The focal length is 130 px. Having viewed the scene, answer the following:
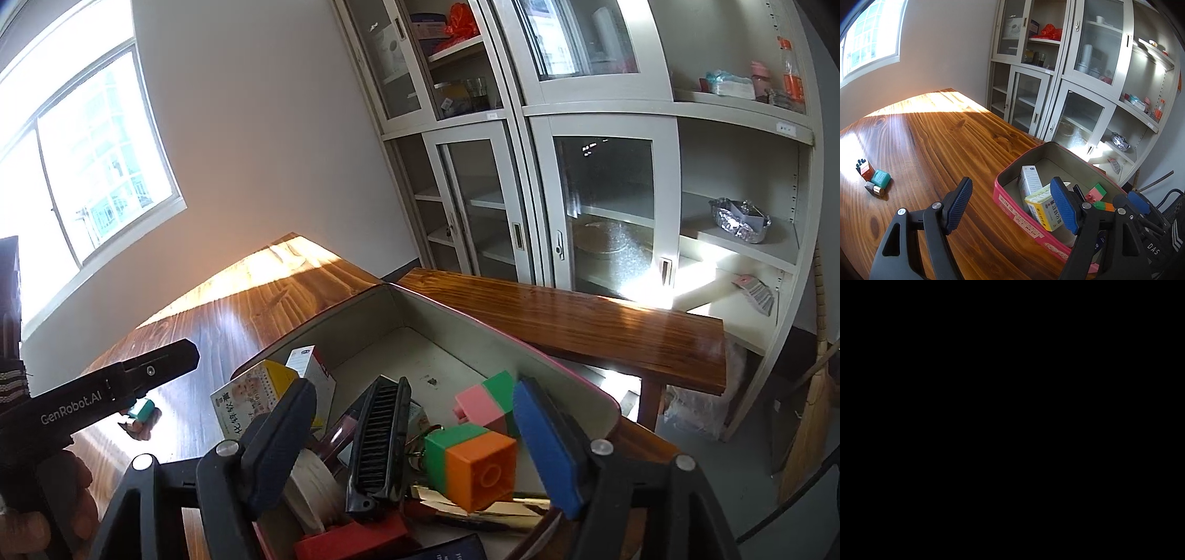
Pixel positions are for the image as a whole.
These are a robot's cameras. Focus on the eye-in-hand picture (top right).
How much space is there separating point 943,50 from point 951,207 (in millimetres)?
1333

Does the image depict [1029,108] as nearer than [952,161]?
No

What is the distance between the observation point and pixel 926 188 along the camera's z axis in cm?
20.9

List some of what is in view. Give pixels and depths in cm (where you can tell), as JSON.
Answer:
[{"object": "bare desk", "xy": [937, 139], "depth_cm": 32.3}, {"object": "orange-red block", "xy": [867, 171]}, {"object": "teal box", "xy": [880, 178]}, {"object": "window", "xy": [868, 38]}, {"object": "pink tin", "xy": [1018, 207], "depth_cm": 15.8}]

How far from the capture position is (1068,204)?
0.073m

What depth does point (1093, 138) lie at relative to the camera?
0.819 meters

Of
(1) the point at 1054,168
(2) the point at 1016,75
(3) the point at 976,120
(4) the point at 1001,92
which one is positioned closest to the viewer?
(1) the point at 1054,168

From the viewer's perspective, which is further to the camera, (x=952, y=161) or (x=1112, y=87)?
(x=1112, y=87)

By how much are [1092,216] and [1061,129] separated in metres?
1.064

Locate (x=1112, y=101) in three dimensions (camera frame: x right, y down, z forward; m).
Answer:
(0.632, -0.263, 0.616)

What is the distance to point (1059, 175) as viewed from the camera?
287mm

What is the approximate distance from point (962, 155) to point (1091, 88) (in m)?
0.841

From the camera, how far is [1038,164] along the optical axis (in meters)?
0.308

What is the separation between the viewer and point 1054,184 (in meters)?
0.102

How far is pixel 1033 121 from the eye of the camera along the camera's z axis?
3.879 ft

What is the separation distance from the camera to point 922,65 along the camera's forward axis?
0.828 metres

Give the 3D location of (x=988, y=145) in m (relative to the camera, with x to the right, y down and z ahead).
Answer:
(-0.056, 0.003, 0.339)

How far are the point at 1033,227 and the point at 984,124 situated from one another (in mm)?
336
